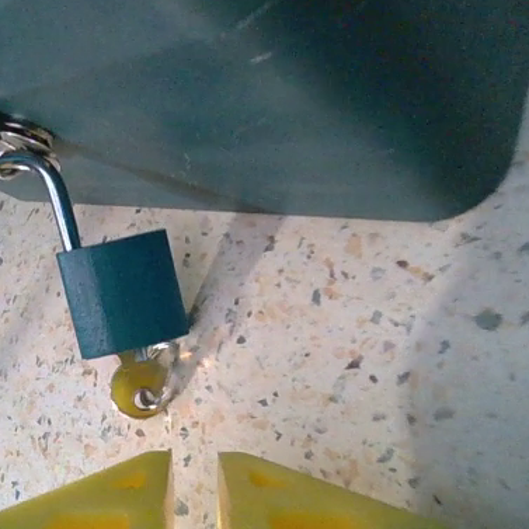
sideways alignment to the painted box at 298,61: Right 1.0 centimeters
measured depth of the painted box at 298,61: 5.6 centimeters
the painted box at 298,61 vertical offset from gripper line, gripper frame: Up 6.7 centimeters
